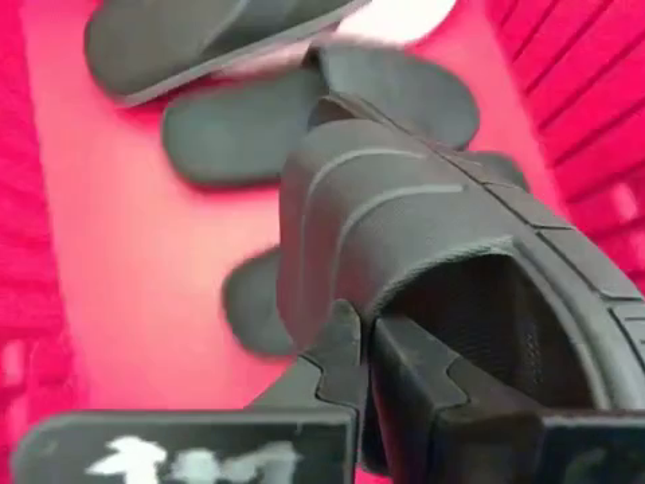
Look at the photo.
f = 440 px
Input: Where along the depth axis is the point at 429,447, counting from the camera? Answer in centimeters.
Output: 6.1
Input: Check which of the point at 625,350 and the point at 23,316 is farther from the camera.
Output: point at 23,316
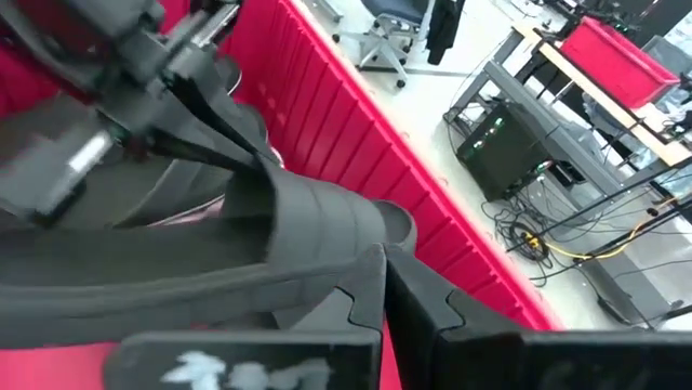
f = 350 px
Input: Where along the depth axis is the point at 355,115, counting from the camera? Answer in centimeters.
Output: 38.3
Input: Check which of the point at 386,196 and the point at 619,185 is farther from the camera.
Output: point at 619,185
